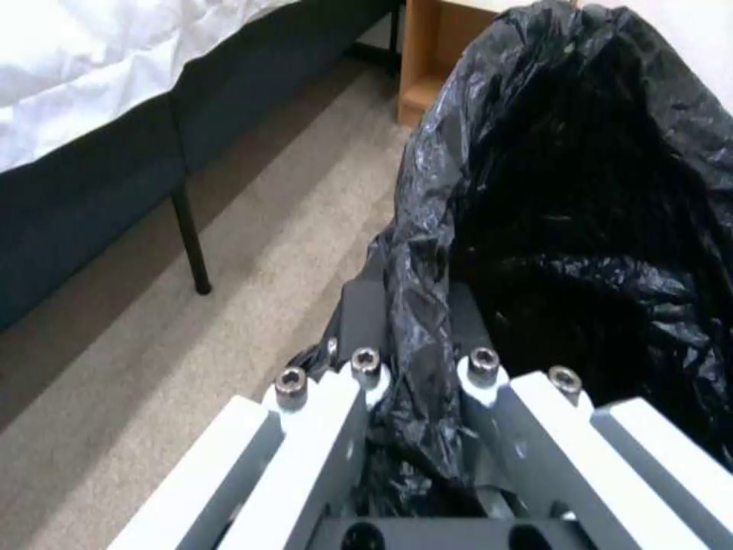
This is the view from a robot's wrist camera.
Question: i need the depth for the trash bin at column 581, row 230
Roughly is fine.
Answer: 7 in

Question: which one is more distant the point at column 41, row 62 or the point at column 532, row 272
Answer: The point at column 41, row 62

Question: The point at column 118, row 376 is how far from the camera? Roughly is fine.
Answer: 23 in

Question: What's the camera's distance to the point at column 163, row 234? Roughly is fine.
Answer: 31 in

Question: Which one's further back, the point at column 398, row 451 or the point at column 98, row 176?
Answer: The point at column 98, row 176

Question: From this vantage point, how far off is the point at column 498, row 473? Roughly is fine.
Answer: 4 in

Question: Compute the norm of the vector from the trash bin at column 581, row 230 to the point at column 98, row 176. Roughly is fine.
Answer: 20 in

